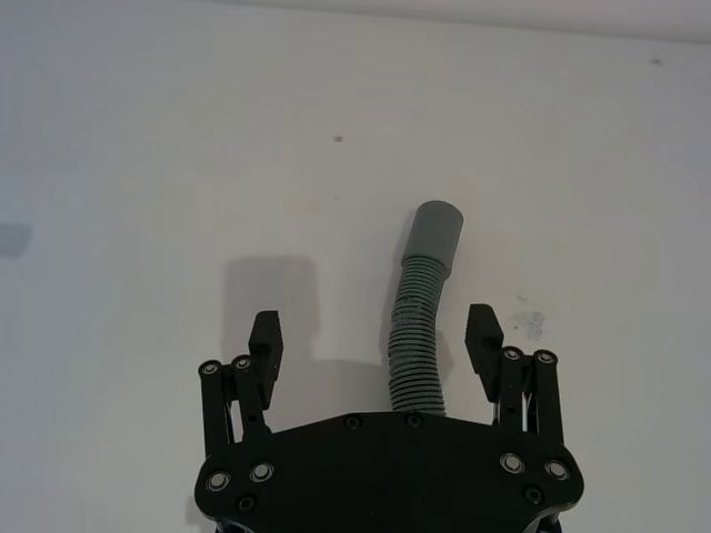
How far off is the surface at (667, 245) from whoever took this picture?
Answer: It's roughly 9.5 inches from the lens.
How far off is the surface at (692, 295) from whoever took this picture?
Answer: It's roughly 8.9 inches from the lens.
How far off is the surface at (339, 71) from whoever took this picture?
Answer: It's roughly 12.0 inches from the lens.
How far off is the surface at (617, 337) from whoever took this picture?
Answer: It's roughly 8.5 inches from the lens.
